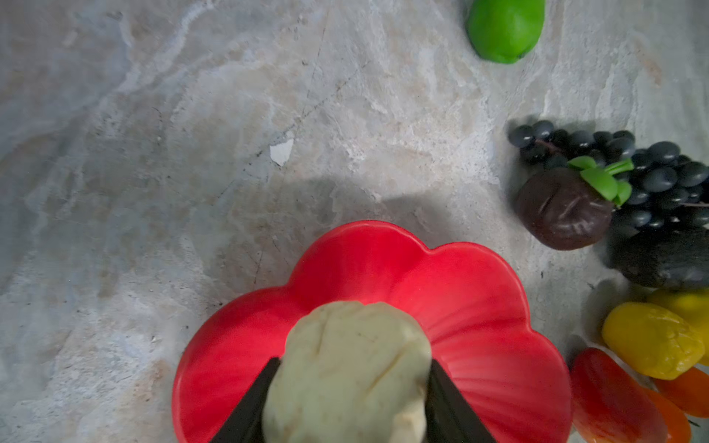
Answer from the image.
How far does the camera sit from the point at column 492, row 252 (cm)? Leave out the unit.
16
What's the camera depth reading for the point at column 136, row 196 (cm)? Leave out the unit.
16
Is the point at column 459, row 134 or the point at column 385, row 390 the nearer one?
point at column 385, row 390
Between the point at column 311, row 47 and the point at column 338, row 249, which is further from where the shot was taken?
point at column 311, row 47
